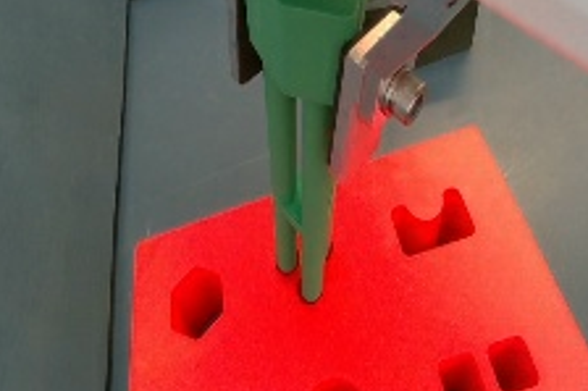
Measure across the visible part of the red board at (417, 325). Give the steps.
Real size ≈ 23.3 cm
Edges: (135, 325), (573, 325)
Size in the image = 573 - 135 = 438 px
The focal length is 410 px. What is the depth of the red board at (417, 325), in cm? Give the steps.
Distance = focal length × real size / size in the image = 410 × 23.3 / 438 = 21.8 cm
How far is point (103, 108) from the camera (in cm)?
39.2
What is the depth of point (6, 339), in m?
0.253
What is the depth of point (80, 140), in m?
0.357
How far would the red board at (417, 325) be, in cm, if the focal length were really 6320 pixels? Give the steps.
Distance = focal length × real size / size in the image = 6320 × 23.3 / 438 = 336.2 cm
